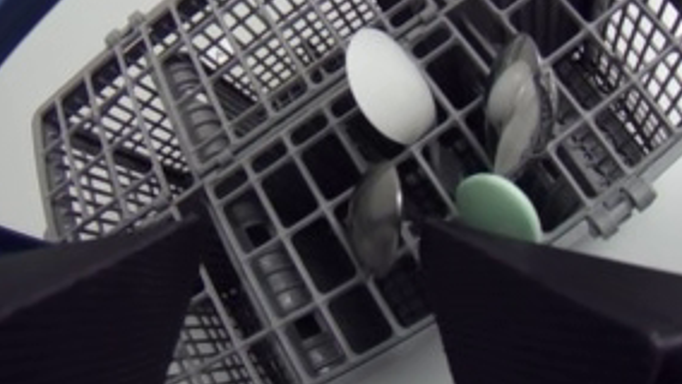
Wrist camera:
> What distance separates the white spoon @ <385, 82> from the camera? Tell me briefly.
That's 13.0 centimeters.
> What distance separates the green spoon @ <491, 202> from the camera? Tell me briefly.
That's 11.8 centimeters.
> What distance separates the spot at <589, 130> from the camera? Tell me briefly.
That's 13.4 centimeters.
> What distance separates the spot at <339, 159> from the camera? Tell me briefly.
That's 16.0 centimeters.
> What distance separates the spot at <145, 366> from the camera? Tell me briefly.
That's 8.4 centimeters.
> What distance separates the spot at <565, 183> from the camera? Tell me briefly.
That's 12.9 centimeters.
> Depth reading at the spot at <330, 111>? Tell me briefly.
Approximately 15.6 centimeters.
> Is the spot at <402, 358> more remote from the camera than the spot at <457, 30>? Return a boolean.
True
